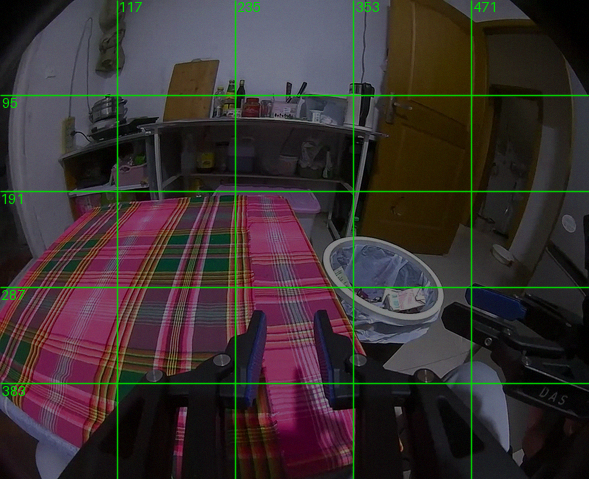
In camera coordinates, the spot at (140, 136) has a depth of 30.5 inches.
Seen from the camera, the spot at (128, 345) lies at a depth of 7.1 inches.
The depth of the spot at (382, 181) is 45.7 inches.
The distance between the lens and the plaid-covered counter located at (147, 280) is 10.5 inches.
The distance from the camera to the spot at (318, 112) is 34.4 inches.
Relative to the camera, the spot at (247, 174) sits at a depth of 48.4 inches.
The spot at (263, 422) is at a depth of 5.7 inches.
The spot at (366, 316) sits 12.1 inches from the camera.
